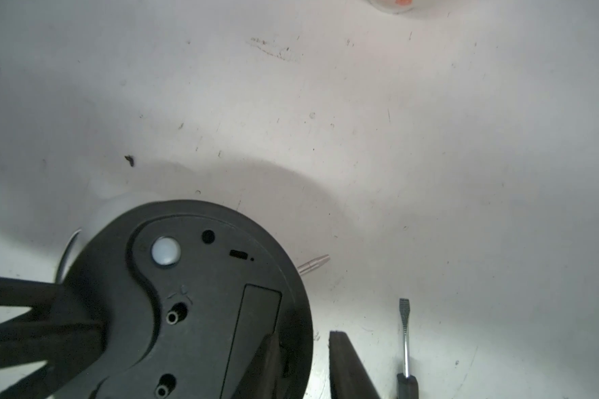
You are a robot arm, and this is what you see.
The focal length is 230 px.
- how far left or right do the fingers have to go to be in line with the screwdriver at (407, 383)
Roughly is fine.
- The lateral move that lines the hand up with the screwdriver at (407, 383) is 7cm to the right.
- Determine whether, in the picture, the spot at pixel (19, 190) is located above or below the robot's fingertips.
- In the picture, the spot at pixel (19, 190) is above the robot's fingertips.
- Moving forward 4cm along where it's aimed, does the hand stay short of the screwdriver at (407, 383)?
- no
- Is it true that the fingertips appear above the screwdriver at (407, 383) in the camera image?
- Yes.
